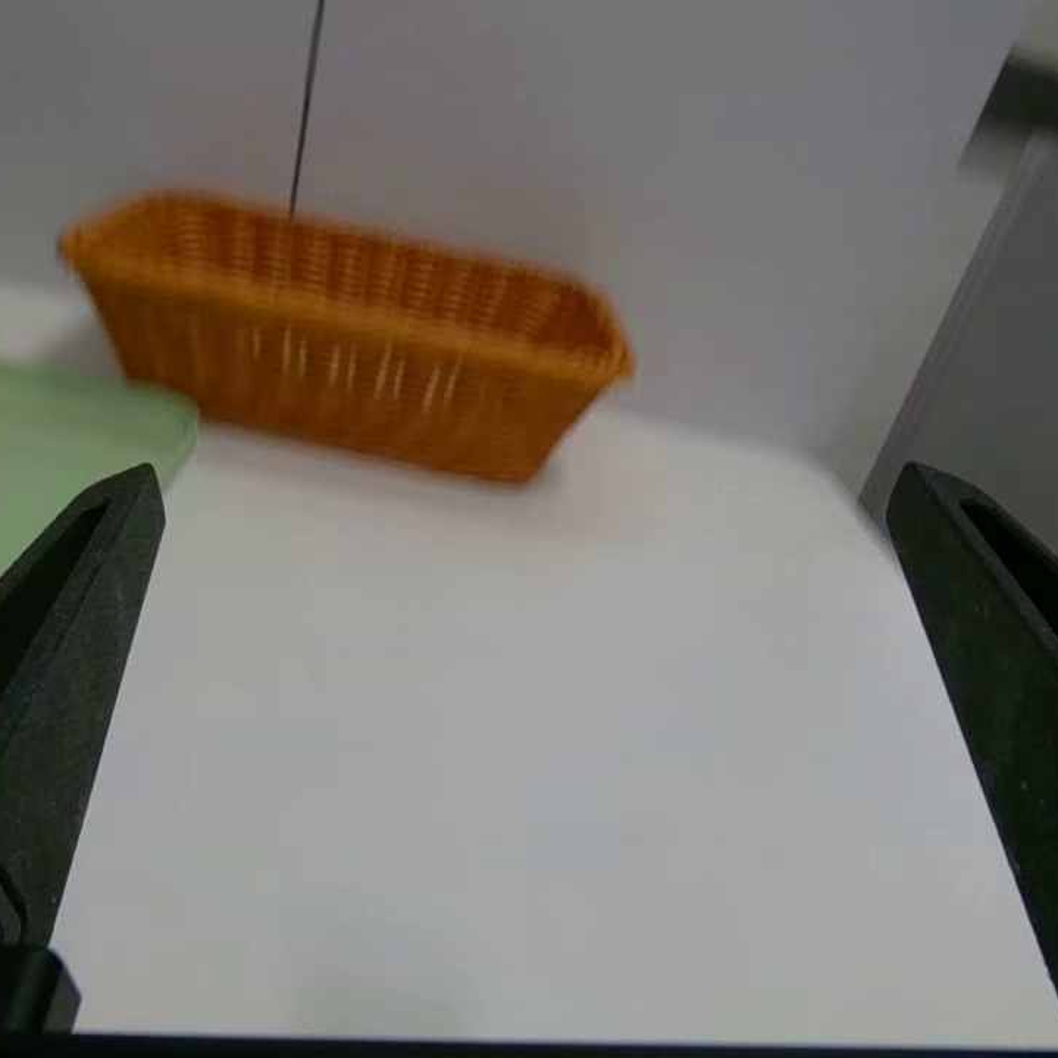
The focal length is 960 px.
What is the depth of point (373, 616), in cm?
38.7
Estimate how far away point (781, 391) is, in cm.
66.3
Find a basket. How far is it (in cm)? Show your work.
Position in the image: (356, 340)
Edges: (79, 275), (596, 394)
Size in the image = √((596 - 79)² + (394 - 275)²) = 531 px
Physical size ≈ 24.9 cm
Distance from the camera = focal length × physical size / size in the image = 960 × 24.9 / 531 = 45.0 cm
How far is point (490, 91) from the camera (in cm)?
57.2
